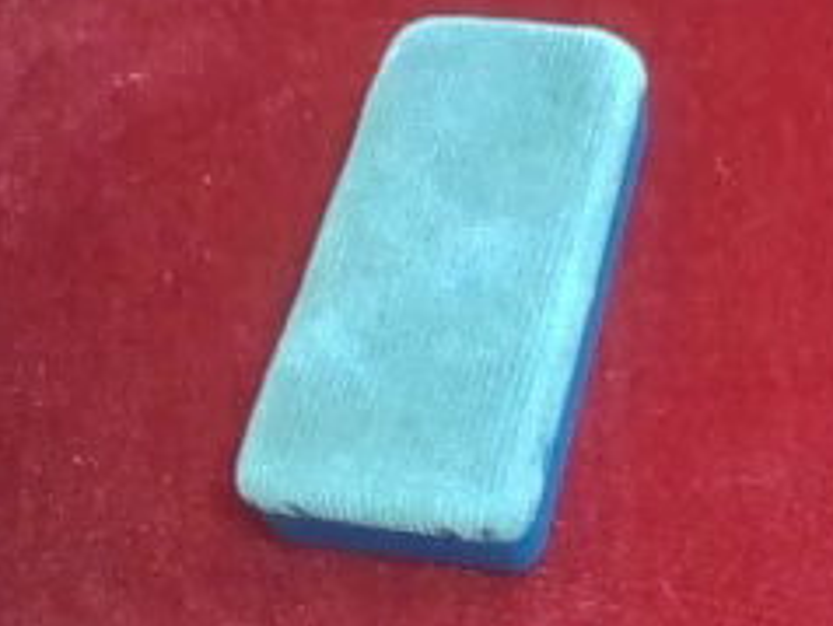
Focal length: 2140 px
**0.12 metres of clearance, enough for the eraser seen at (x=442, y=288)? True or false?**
True.

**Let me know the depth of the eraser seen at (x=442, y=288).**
About 40.0 centimetres.

